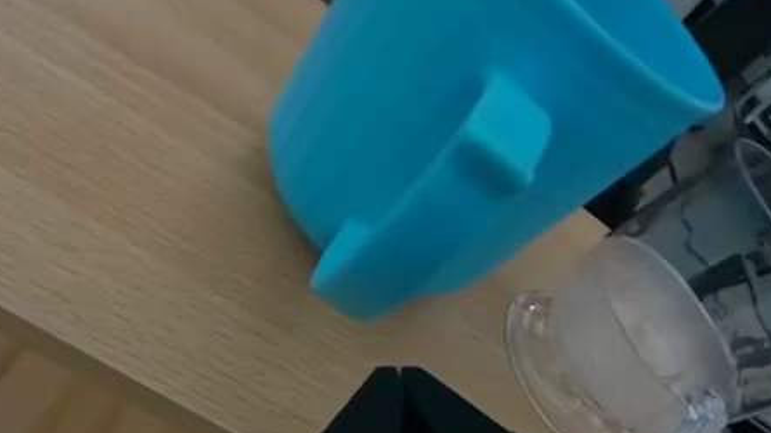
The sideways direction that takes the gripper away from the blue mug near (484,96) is left.
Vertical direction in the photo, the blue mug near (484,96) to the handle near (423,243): down.
